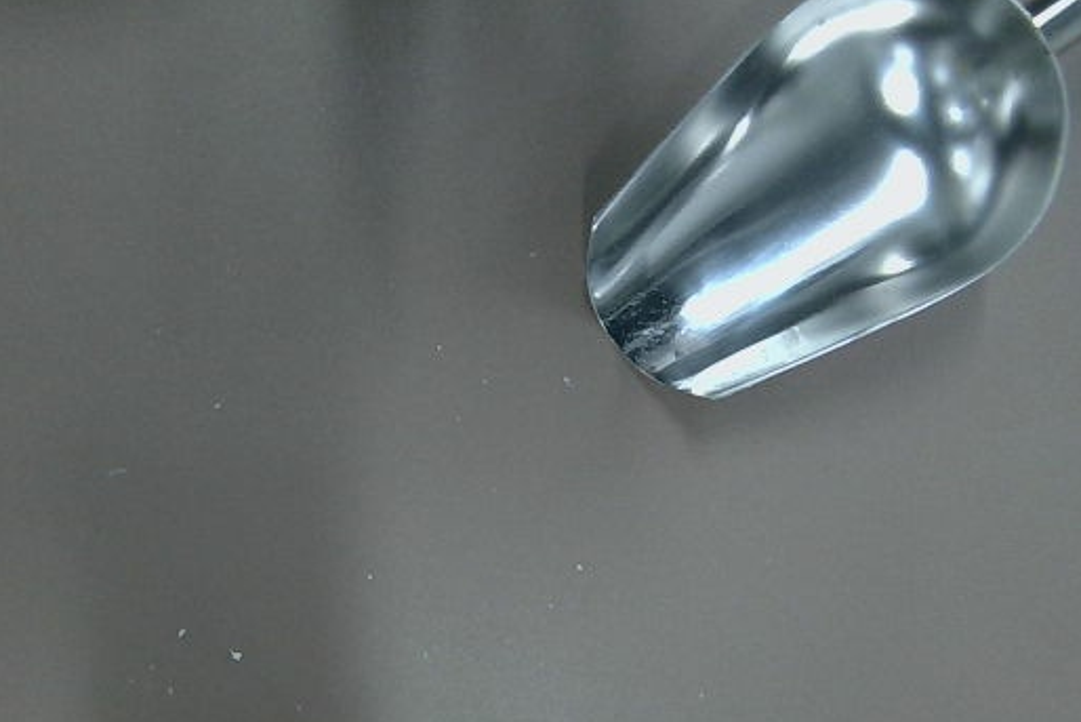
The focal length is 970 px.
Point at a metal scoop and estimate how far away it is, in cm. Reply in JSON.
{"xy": [846, 167], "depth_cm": 30.8}
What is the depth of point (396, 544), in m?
0.329
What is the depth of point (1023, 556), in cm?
34.1
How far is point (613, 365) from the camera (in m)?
0.328
